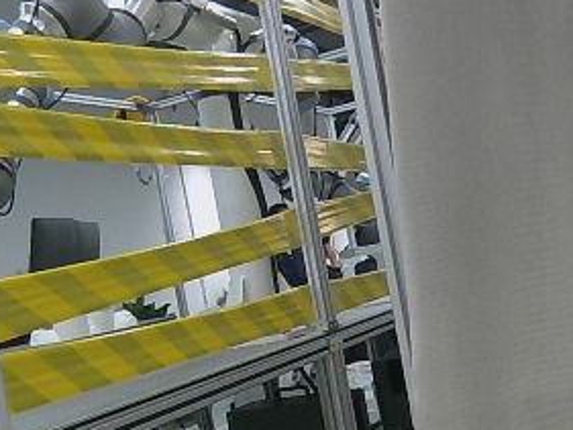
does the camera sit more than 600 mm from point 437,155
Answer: Yes.
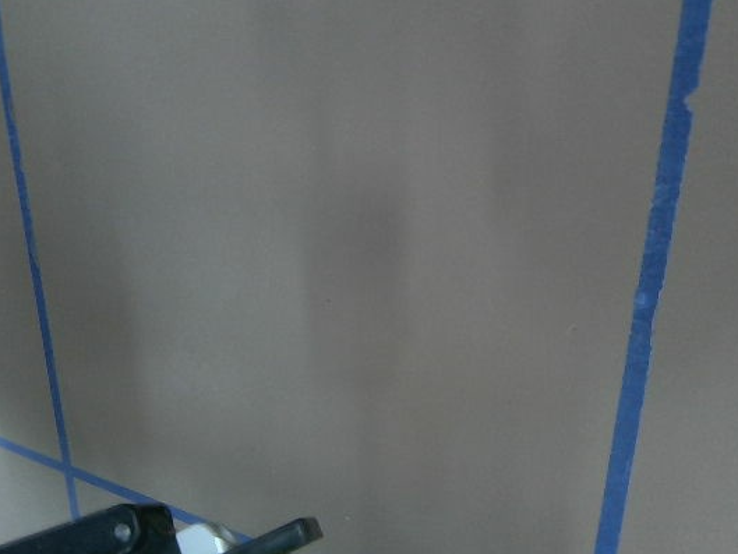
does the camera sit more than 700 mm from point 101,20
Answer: No.
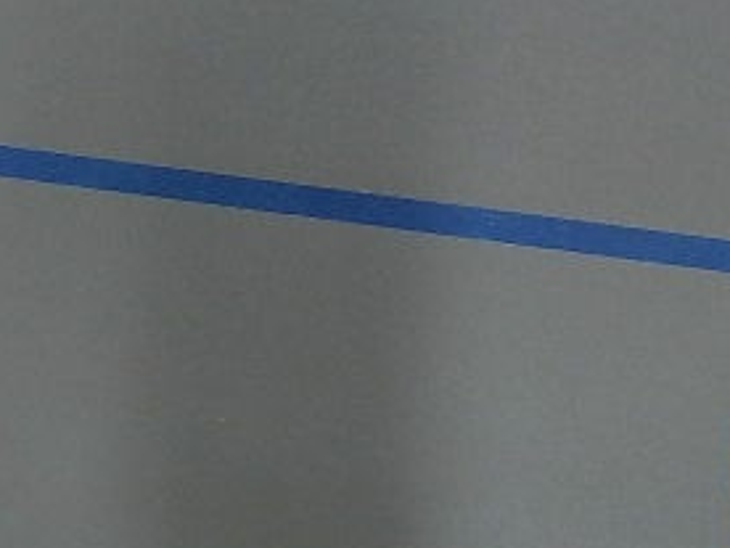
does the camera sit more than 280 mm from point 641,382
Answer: Yes.
